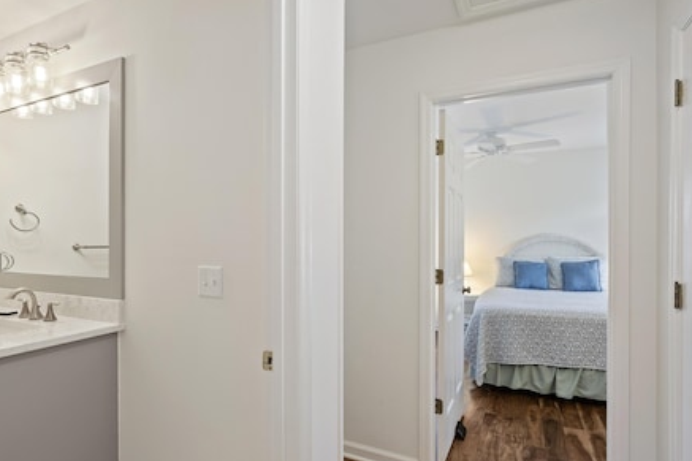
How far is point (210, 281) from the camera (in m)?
1.59
